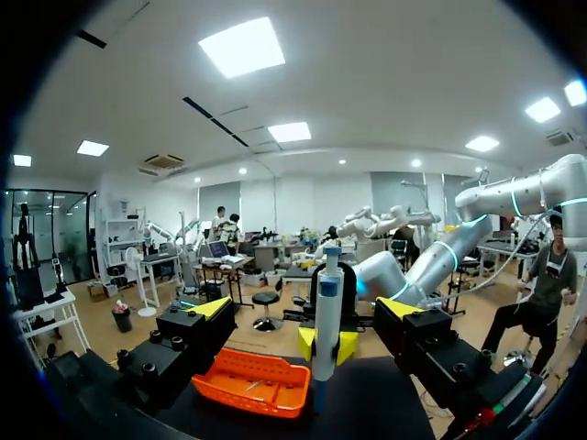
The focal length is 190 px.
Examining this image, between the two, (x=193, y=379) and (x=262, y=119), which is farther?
(x=262, y=119)

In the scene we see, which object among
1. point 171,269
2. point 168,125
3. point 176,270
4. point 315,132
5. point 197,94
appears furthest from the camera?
point 171,269

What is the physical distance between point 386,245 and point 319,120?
331.5cm

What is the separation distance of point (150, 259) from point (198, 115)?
2185 mm

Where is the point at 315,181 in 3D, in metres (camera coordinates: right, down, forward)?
(0.319, -1.245, 4.887)

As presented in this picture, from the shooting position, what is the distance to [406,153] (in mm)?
3419

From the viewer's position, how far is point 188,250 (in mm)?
2593

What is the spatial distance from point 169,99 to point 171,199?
4.211 metres

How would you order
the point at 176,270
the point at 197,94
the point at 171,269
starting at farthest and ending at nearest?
1. the point at 171,269
2. the point at 176,270
3. the point at 197,94

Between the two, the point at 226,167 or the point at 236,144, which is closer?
the point at 236,144

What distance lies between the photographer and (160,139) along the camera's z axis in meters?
2.196

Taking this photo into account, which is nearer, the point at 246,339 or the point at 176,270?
the point at 246,339

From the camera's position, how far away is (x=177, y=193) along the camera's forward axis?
5046mm

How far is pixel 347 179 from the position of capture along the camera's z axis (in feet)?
15.721

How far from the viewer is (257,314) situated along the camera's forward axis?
2375 millimetres

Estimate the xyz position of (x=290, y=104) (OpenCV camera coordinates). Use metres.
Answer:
(-0.152, -1.534, 2.039)

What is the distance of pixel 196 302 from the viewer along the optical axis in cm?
213.1

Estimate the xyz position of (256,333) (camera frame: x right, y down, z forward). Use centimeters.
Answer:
(-51.4, 115.3, 190.4)

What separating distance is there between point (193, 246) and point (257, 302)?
150.6cm

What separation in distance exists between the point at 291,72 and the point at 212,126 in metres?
1.468

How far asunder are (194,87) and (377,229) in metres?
2.229

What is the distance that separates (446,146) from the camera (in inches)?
113.10

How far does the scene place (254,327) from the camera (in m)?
2.020
